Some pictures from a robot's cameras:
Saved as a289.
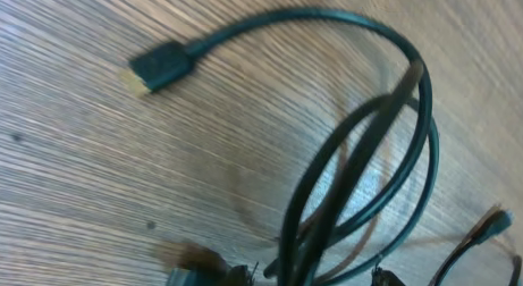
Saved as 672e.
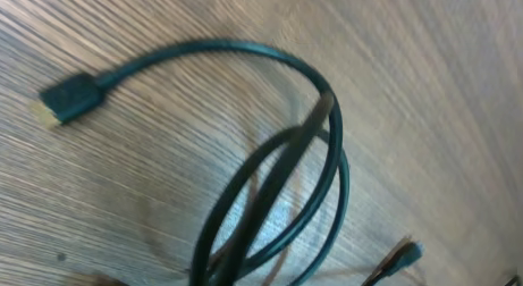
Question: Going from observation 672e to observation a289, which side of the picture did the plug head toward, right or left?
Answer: Right

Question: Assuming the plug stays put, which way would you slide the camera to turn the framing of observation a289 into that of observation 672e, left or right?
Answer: Right

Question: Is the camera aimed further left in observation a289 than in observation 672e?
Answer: Yes

